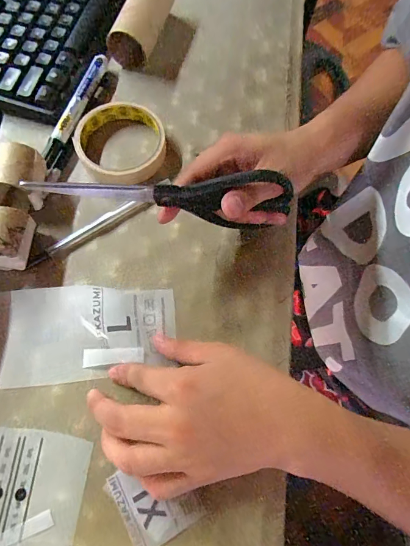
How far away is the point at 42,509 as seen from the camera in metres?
0.244

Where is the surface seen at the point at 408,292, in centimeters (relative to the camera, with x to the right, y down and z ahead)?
(18.2, 1.8, 31.6)

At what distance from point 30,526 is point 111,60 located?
431 millimetres

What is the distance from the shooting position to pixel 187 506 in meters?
0.250

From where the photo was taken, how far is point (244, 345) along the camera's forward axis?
0.981 ft

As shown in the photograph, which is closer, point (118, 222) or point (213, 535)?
point (213, 535)

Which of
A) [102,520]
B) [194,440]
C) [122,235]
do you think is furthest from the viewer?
[122,235]

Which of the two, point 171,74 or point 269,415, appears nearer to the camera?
point 269,415

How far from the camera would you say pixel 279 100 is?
0.383 meters

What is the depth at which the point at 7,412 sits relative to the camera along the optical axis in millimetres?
265

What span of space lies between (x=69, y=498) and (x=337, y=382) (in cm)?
33.7

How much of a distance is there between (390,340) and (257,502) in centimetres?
19.0

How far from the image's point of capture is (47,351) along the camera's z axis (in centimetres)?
28.2

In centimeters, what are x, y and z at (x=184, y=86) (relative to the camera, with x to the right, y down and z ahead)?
(-2.3, -20.6, 38.8)

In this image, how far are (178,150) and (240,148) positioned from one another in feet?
0.348

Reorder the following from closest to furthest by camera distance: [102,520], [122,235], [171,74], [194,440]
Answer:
[194,440] < [102,520] < [122,235] < [171,74]

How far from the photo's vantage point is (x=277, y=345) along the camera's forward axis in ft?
0.987

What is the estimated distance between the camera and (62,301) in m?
0.289

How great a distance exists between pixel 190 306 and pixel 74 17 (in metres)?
0.336

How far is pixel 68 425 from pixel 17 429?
3.6 centimetres

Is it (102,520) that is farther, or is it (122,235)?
(122,235)

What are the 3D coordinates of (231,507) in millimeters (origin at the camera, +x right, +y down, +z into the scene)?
(19, 167, 251)

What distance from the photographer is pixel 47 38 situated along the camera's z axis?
0.366 metres
